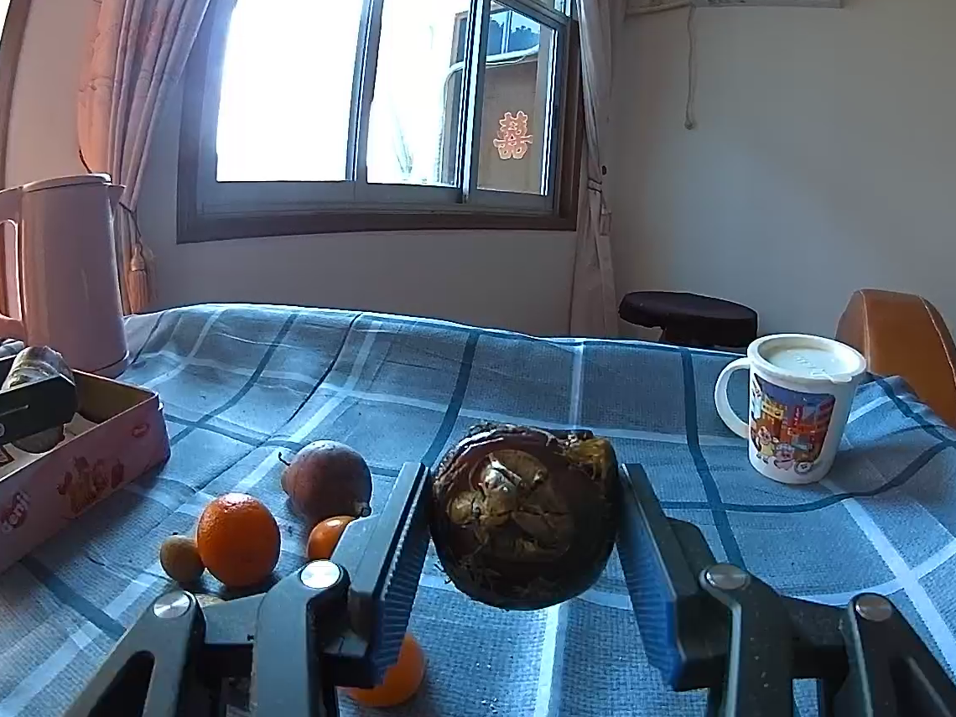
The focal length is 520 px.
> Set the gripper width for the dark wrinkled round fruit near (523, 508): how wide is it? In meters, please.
Roughly 0.04 m.
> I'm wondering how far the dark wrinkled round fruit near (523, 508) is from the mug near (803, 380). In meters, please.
I get 0.30 m.
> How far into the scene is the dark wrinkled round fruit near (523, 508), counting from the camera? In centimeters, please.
Estimated at 10 cm.
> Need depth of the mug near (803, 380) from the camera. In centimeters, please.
Somewhere near 32 cm.
